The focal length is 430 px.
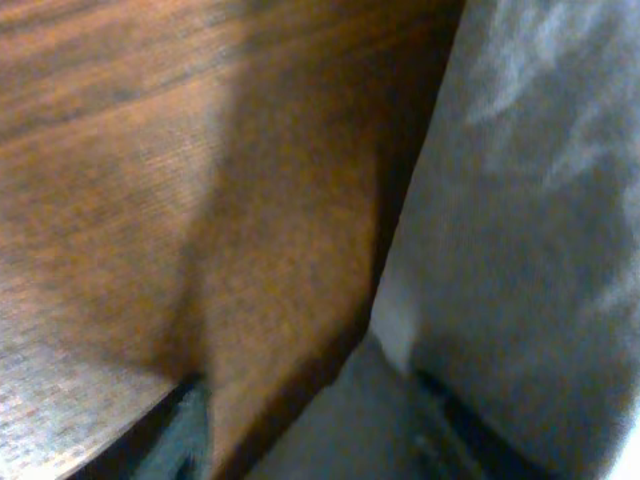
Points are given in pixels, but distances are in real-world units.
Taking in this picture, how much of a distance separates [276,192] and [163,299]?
0.106 feet

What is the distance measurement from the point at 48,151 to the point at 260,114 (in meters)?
0.038

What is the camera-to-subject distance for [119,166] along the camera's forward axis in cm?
7.7

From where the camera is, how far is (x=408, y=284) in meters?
0.115

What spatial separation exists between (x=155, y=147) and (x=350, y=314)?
2.45 inches

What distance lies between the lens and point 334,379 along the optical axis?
0.385 ft

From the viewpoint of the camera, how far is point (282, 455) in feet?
0.380

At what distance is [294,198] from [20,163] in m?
0.050

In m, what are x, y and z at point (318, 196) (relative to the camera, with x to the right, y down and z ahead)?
(-0.001, -0.010, 0.097)

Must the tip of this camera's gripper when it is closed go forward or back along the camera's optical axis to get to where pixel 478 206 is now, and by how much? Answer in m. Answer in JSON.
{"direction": "forward", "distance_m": 0.025}

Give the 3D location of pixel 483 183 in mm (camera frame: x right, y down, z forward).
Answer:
(45, -16, 119)

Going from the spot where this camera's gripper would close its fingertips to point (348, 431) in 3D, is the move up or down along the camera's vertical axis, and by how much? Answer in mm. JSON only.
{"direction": "down", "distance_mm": 19}

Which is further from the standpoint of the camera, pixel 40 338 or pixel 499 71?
pixel 499 71

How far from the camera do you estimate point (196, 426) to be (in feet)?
0.274

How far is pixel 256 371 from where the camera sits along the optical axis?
105 millimetres

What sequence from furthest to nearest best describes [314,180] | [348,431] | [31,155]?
[348,431] > [314,180] > [31,155]

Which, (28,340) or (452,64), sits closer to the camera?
(28,340)

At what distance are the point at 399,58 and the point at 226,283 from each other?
62 millimetres

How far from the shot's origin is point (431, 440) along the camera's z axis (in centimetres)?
7.8

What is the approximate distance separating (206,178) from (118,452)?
0.161ft

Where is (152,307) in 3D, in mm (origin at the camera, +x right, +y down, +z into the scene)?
(-34, 14, 88)

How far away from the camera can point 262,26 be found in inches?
3.15

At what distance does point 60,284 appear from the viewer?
79 mm

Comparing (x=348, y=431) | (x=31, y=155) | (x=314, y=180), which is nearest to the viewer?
(x=31, y=155)

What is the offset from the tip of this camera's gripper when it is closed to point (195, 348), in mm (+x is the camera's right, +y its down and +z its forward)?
(-25, -10, 0)

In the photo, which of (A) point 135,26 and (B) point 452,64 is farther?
(B) point 452,64

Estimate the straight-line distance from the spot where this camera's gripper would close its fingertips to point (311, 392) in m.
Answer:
0.021
